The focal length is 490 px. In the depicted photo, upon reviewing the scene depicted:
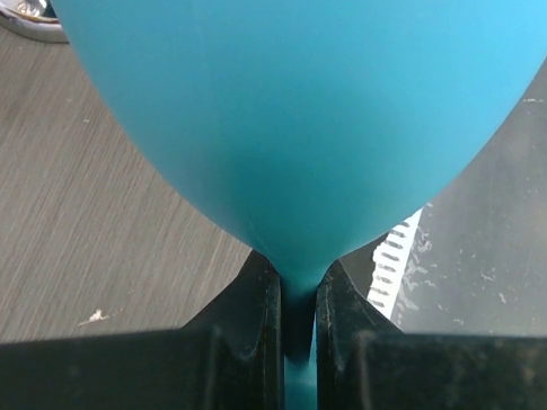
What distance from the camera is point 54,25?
16.82 inches

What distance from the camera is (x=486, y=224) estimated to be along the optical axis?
458 mm

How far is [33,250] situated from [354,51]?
0.423 m

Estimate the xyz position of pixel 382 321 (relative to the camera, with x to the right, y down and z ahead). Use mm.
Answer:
(21, 22, 90)

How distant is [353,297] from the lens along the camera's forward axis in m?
0.099

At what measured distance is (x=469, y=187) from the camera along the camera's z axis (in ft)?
1.516

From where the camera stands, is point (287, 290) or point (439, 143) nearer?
point (439, 143)

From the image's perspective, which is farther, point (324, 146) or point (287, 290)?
point (287, 290)

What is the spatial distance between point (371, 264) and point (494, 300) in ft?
0.412

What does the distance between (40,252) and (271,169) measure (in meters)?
0.405

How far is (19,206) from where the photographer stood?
42.0 cm

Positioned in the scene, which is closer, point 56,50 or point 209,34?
point 209,34

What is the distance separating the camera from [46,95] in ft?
1.428

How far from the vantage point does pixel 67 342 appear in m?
0.035

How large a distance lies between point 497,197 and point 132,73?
1.547 feet

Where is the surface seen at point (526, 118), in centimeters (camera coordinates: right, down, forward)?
(26.1, -8.9, 47.9)

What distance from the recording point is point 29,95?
434 millimetres
